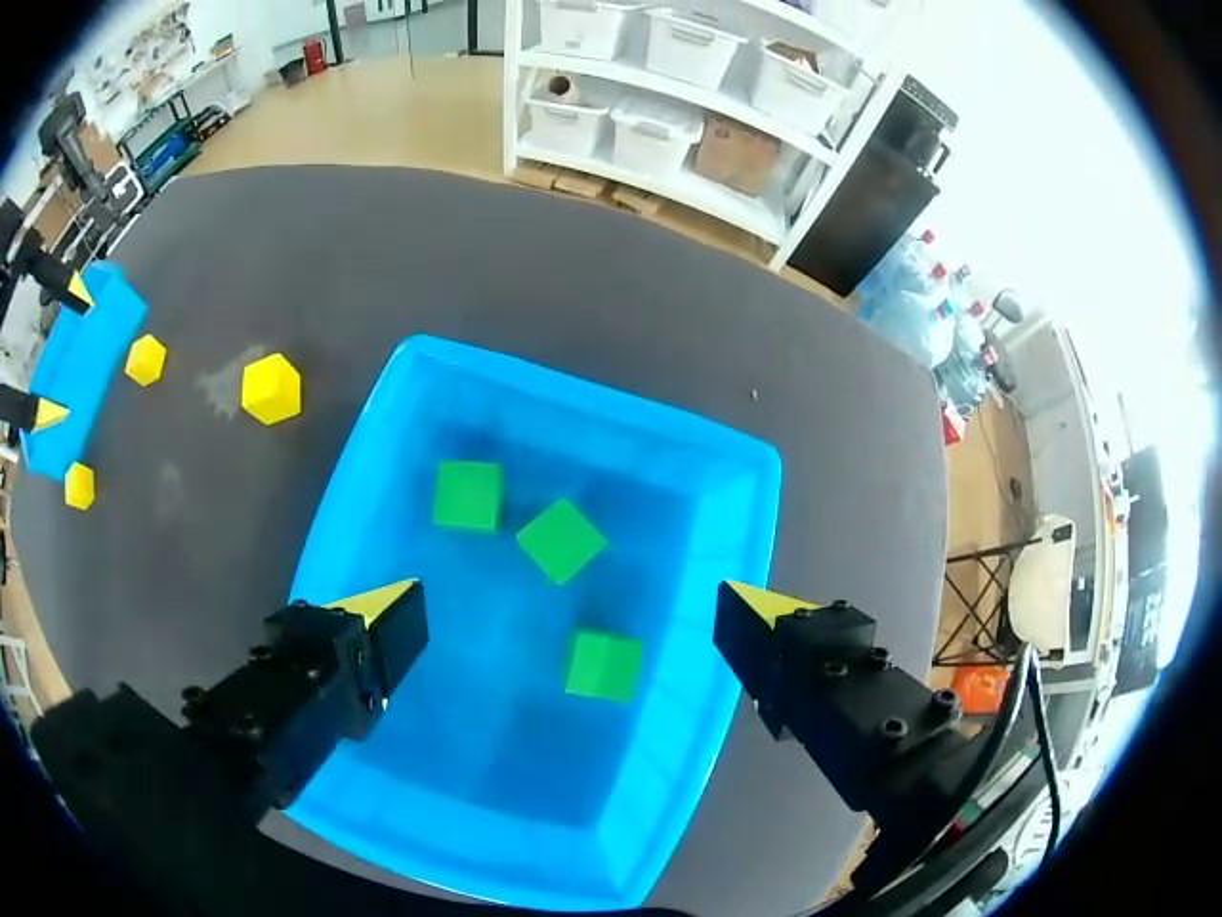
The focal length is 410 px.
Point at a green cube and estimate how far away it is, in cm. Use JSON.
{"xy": [562, 539], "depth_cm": 16.8}
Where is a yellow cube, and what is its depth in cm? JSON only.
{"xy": [270, 381], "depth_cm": 18.3}
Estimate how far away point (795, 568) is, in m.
0.21
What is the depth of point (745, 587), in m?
0.10
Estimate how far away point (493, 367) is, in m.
0.15
